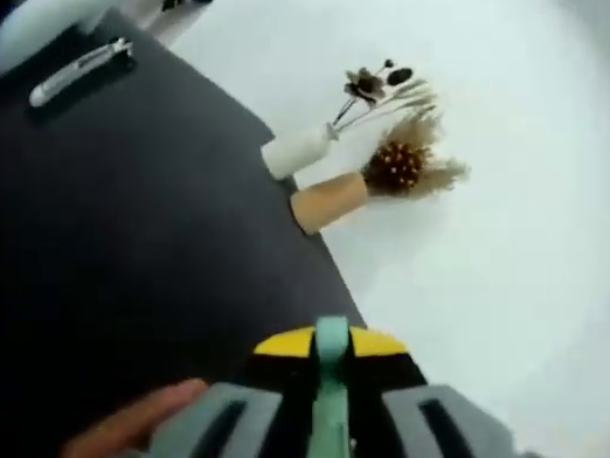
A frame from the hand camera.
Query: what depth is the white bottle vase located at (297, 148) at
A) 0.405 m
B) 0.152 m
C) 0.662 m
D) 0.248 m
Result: A
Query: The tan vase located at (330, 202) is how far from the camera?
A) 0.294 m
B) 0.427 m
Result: B
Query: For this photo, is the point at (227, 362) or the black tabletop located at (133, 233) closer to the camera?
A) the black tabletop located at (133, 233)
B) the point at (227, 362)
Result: A
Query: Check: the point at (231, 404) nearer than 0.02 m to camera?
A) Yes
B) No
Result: B
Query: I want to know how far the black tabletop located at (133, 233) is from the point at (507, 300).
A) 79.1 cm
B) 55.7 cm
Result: A
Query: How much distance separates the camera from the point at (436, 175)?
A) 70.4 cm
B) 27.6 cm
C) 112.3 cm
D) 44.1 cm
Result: D
